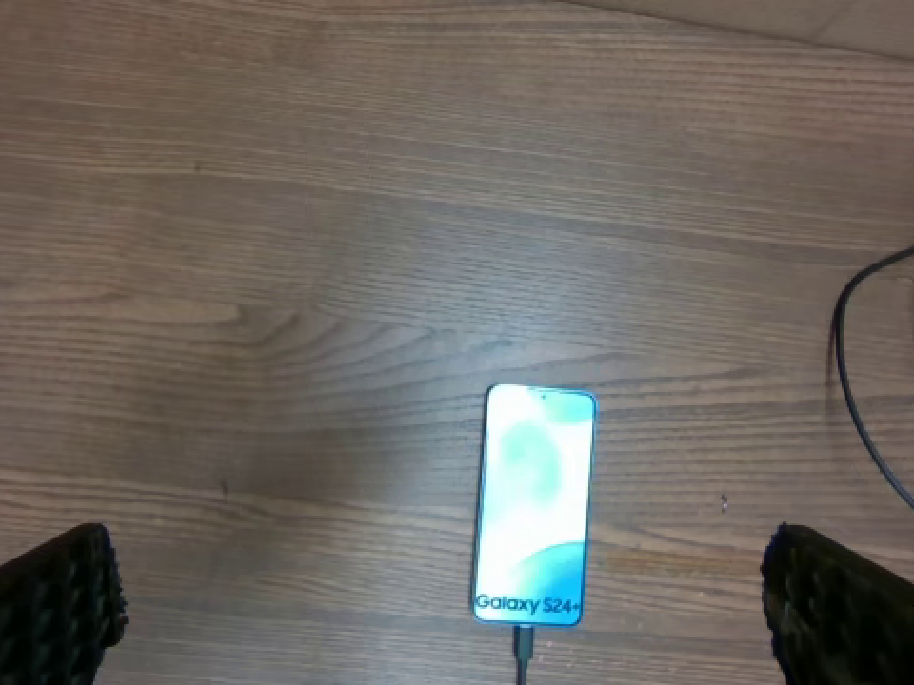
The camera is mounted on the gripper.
(1) Should the TCP slide left or right to align with the phone? Reply in plain English.
Solution: The phone lies to the gripper's right.
(2) Report the depth value at the phone. Reply in plain English.
Solution: The z-distance from the camera to the phone is 416 millimeters.
